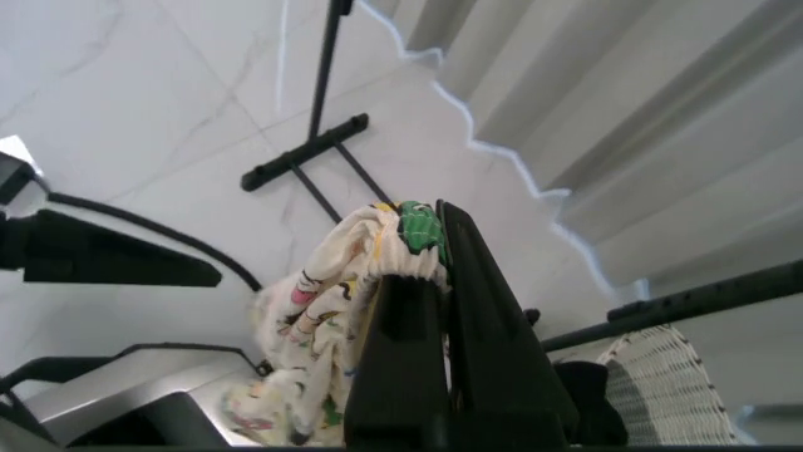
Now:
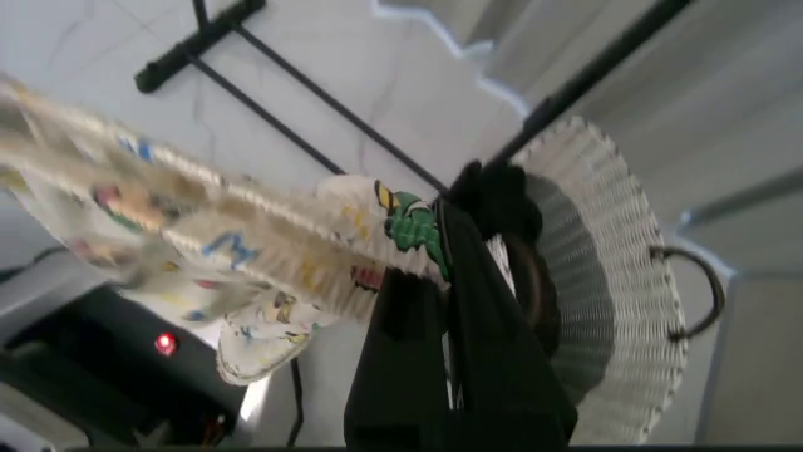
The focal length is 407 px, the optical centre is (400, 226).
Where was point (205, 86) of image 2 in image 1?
[298, 192]
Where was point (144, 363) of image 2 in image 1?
out of view
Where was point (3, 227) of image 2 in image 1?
[92, 294]
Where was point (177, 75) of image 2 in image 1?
[277, 179]
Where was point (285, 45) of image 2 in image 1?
[376, 167]
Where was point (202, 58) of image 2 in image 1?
[302, 167]
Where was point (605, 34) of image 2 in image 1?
[685, 220]
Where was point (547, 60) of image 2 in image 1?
[620, 227]
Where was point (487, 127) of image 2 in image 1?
[550, 275]
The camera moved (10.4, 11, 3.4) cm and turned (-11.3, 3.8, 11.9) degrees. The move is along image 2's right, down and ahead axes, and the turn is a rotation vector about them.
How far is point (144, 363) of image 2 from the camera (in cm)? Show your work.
In image 1: out of view, so can't triangulate
Depth by eye ≈ 57.3 cm
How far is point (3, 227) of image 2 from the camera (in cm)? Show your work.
In image 1: (92, 294)
Lens distortion: too large to triangulate
Depth by eye ≈ 76.1 cm
